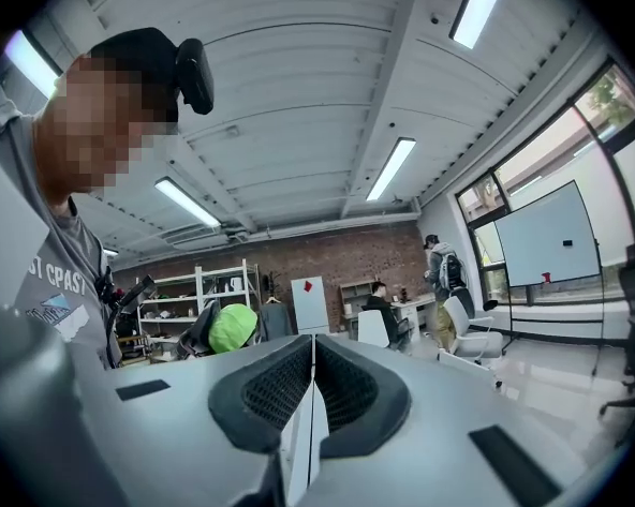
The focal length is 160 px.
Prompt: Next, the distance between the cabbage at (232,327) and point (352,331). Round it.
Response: Approx. 10 feet.

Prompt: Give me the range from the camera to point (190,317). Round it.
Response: Approx. 8 feet.

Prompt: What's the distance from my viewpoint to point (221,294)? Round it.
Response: Approx. 9 feet.

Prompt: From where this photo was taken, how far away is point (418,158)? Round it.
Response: Approx. 7 feet.

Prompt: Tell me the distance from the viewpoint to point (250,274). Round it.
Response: Approx. 11 feet.

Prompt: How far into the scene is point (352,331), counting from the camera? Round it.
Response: Approx. 10 feet.

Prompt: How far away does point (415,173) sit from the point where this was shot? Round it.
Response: Approx. 8 feet.

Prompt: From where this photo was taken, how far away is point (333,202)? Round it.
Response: Approx. 10 feet.

